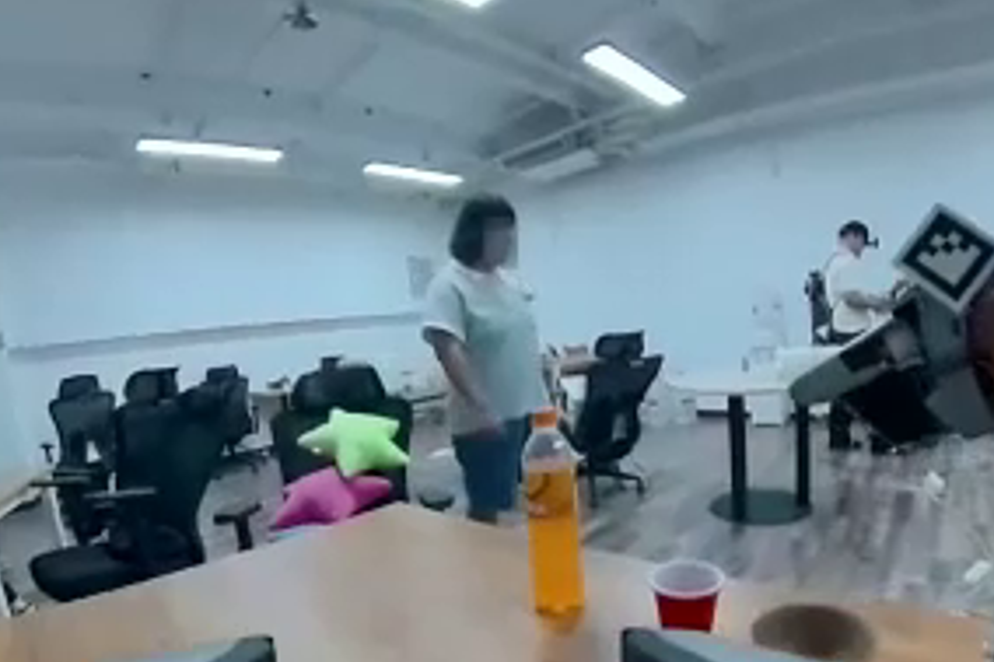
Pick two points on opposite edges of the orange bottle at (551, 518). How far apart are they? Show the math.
True size ~ 24.7 cm
Edges: (545, 411), (558, 614)
Size in pixels = sqrt((558 - 545)**2 + (614 - 411)**2) = 203 px
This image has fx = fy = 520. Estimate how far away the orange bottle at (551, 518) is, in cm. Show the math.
Depth = focal length * true size / size in pixels = 520 * 24.7 / 203 = 63.3 cm
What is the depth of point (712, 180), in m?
4.889
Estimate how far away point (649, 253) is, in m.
5.459
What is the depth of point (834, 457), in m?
3.252
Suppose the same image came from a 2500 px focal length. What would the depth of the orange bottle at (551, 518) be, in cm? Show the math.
Depth = focal length * true size / size in pixels = 2500 * 24.7 / 203 = 304.2 cm
